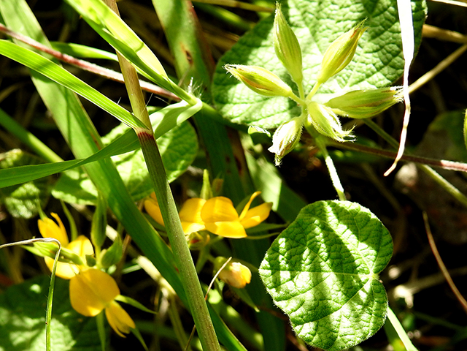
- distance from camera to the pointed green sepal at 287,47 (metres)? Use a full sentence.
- Measured from the camera, the pointed green sepal at 287,47 is 0.111 metres away.
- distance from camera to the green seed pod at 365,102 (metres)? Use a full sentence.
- Measured from the camera, the green seed pod at 365,102 is 0.107 metres away.
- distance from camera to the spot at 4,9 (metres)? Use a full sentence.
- Measured from the camera, the spot at 4,9 is 0.125 metres away.
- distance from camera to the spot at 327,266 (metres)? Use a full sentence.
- Measured from the camera, the spot at 327,266 is 0.110 metres away.
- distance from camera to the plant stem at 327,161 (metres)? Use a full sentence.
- Measured from the camera, the plant stem at 327,161 is 0.120 metres away.
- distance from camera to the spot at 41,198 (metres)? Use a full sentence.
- Measured from the camera, the spot at 41,198 is 0.141 metres away.
